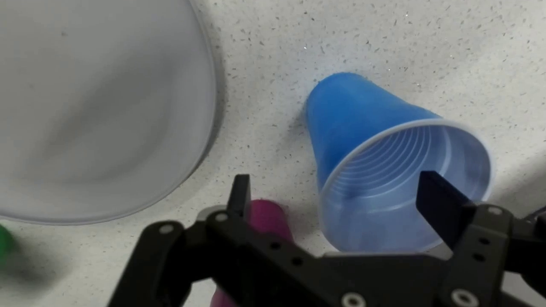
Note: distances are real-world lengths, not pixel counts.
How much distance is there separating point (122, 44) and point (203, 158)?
0.11m

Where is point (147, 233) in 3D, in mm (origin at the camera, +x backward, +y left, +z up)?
(-107, 43, -27)

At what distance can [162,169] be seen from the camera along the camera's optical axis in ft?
0.85

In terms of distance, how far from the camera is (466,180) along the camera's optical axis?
180 millimetres

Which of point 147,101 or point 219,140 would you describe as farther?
point 219,140

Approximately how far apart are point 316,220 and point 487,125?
17.8 centimetres

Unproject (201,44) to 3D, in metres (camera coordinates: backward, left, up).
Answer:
(-0.209, 0.050, 0.073)

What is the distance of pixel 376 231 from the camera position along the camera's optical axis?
0.19 meters

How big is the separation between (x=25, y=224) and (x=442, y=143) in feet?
1.16

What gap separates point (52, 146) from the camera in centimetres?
24.6

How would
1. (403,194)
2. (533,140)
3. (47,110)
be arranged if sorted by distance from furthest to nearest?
(533,140), (47,110), (403,194)

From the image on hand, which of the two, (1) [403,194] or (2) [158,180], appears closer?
(1) [403,194]

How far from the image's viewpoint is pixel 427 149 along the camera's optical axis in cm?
19.7

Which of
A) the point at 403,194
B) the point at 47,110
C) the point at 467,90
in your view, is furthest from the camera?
the point at 467,90

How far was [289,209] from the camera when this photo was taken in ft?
1.02

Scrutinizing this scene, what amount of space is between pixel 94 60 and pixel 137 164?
85 mm

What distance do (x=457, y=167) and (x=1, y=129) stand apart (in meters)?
0.32

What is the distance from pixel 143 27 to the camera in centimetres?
20.3

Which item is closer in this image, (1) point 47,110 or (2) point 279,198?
(1) point 47,110

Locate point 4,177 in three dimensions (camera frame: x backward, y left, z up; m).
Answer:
(-0.255, 0.220, -0.020)

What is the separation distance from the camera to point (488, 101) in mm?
263

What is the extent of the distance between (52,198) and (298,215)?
22.0cm

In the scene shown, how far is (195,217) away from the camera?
0.30m
